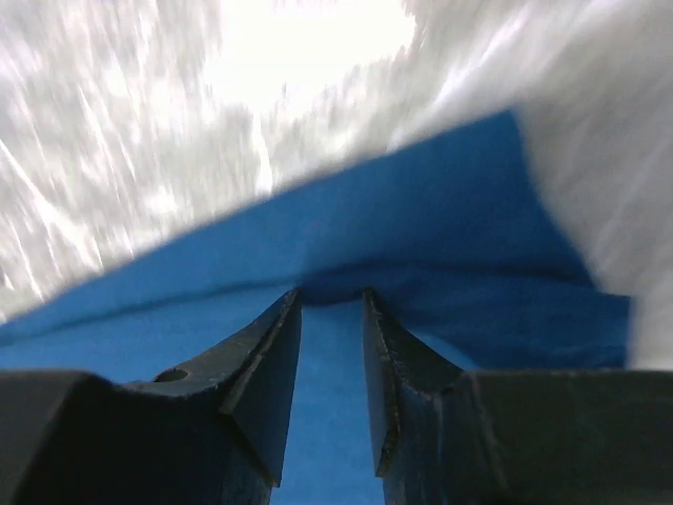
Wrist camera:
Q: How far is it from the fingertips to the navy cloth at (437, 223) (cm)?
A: 4.8 cm
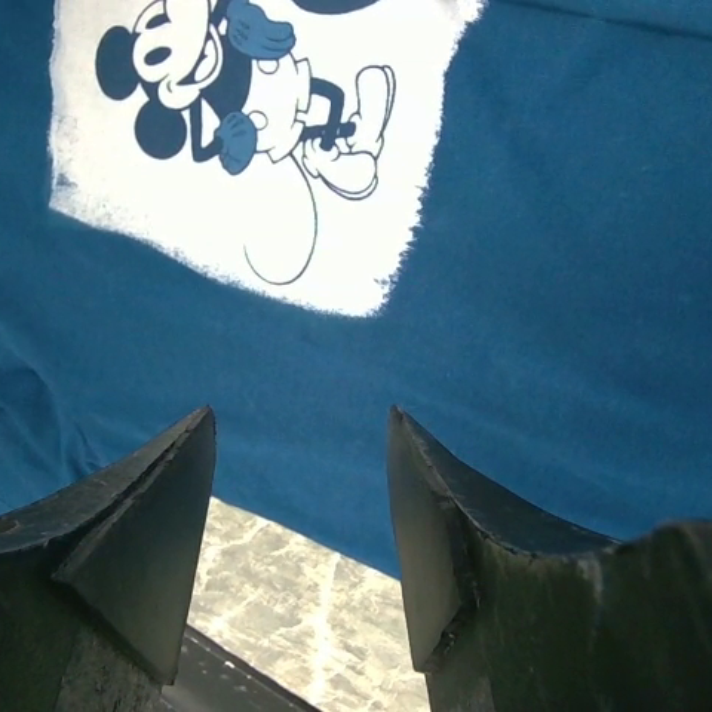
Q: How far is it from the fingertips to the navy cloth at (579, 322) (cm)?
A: 12.1 cm
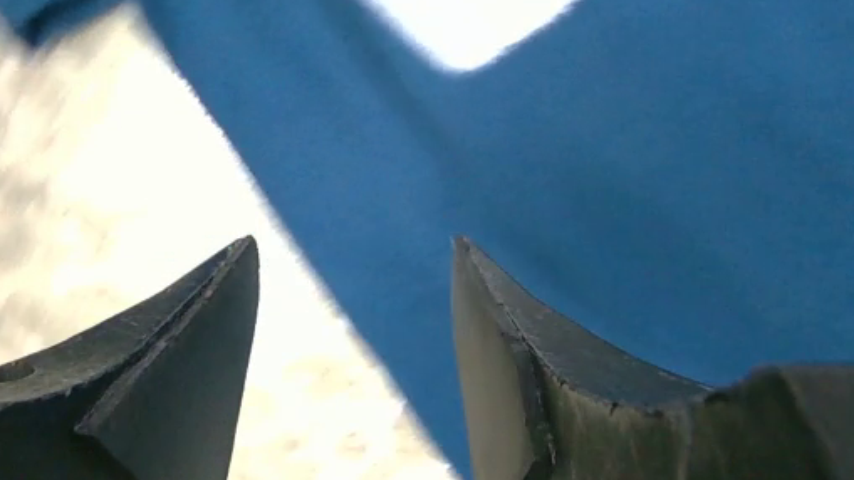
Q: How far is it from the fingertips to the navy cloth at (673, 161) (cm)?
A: 16.8 cm
